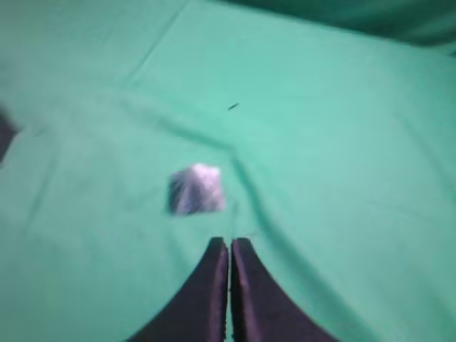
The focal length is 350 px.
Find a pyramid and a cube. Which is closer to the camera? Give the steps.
Pyramid: pixel (196, 189), depth ~ 40.4 cm
Cube: pixel (6, 136), depth ~ 45.6 cm
Depths: 40.4 < 45.6
Answer: pyramid
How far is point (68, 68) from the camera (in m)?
0.569
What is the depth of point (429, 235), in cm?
40.5
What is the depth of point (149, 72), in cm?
57.0
